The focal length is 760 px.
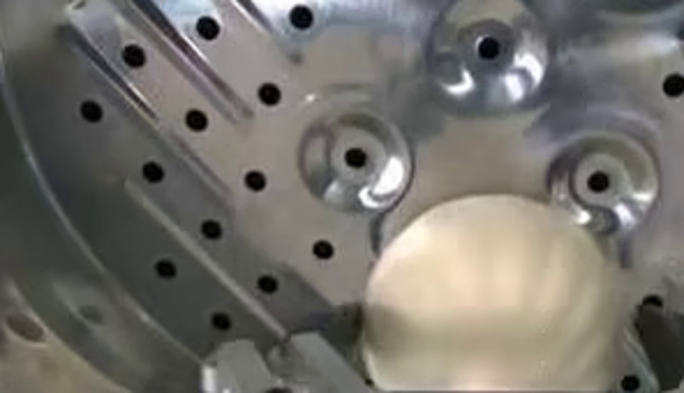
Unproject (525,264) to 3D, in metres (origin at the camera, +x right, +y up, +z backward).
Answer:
(0.056, -0.021, -0.226)

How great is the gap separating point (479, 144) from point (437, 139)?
0.012 m

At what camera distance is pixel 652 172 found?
20.9cm

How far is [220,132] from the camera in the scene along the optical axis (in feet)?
0.763

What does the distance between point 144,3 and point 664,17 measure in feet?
0.475

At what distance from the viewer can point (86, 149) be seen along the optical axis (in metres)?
0.245

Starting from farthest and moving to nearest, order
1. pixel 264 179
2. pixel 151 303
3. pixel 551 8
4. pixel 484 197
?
pixel 151 303
pixel 264 179
pixel 484 197
pixel 551 8

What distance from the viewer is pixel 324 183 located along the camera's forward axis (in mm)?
232

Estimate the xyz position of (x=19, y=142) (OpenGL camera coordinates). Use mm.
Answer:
(-94, 17, -243)

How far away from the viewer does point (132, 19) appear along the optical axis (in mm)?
224

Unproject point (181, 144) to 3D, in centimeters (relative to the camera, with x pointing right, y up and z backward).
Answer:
(-4.7, 1.6, -23.7)

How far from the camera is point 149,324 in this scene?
26.4cm

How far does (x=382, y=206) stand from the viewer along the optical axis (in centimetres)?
23.1

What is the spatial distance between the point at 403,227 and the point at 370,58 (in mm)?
53

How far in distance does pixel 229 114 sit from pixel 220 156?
0.55 inches

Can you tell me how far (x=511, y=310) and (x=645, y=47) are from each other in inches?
3.41

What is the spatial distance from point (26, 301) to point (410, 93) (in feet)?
0.395

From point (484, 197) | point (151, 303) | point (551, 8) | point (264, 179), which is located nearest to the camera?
point (551, 8)

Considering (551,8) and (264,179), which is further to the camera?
(264,179)

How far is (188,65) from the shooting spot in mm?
226

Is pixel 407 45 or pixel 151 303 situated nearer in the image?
pixel 407 45

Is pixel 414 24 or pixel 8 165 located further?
pixel 8 165

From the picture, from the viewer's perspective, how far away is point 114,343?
0.246 m
